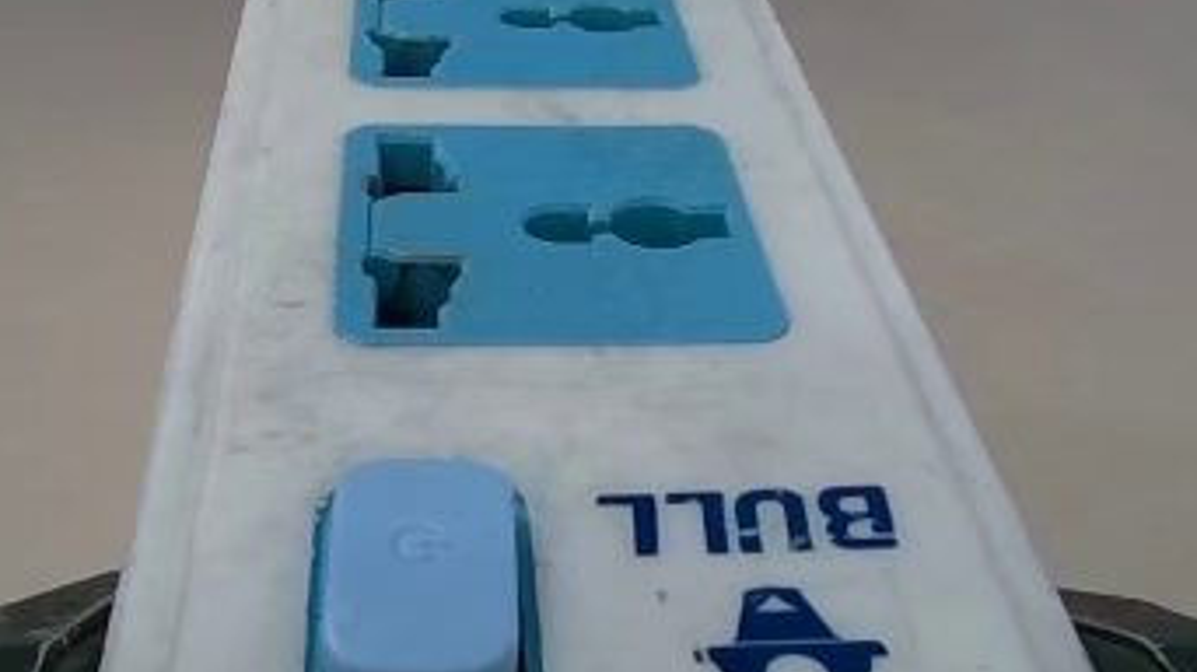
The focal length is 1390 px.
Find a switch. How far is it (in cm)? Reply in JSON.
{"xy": [414, 624], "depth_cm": 6.9}
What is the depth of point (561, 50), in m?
0.13
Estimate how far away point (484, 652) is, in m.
0.07
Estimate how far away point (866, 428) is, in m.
0.09
